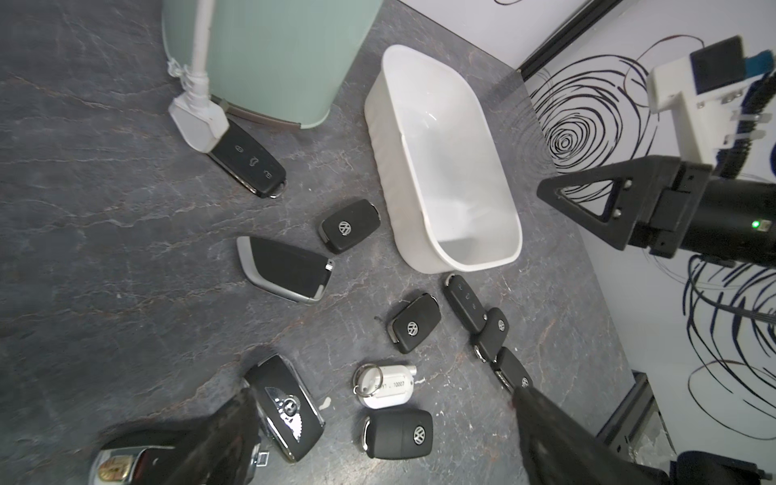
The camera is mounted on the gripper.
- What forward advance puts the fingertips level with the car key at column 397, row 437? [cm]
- 7.0 cm ahead.
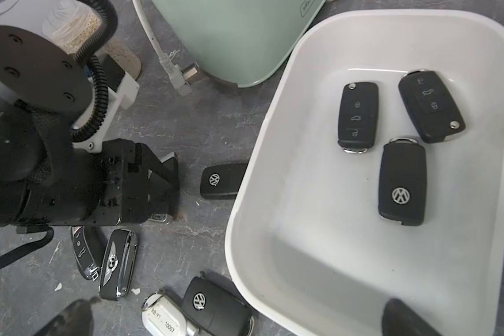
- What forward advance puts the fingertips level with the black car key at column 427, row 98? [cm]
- 18.3 cm ahead.
